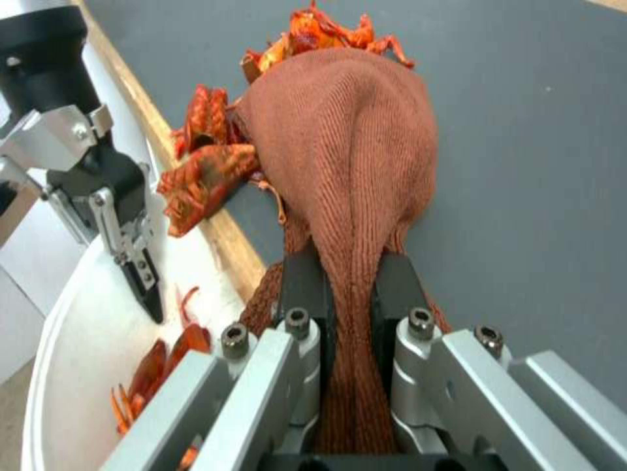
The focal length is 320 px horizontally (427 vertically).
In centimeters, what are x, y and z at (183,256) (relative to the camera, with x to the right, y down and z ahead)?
(-12.4, 1.3, 29.9)

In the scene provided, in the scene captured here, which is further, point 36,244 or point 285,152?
point 36,244

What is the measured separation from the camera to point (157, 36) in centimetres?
29.7

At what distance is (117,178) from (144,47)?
131mm

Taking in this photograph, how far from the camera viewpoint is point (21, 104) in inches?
7.25

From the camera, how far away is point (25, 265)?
822mm

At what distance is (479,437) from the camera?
0.221 ft

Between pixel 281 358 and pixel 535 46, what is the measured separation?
1.014 feet

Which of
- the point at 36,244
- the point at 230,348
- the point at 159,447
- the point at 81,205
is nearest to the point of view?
the point at 159,447

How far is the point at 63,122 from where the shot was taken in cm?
19.1

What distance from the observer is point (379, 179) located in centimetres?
12.2

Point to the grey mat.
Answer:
[522, 164]

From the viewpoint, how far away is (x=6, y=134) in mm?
178

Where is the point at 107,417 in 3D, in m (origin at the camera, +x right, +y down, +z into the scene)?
(-0.153, 0.098, 0.232)

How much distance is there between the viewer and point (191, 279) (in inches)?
11.84

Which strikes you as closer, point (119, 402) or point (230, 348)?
point (230, 348)

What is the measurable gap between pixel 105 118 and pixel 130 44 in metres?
0.110

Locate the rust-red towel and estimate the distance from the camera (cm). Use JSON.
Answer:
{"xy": [346, 144], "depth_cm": 12.1}

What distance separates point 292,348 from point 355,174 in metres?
0.060
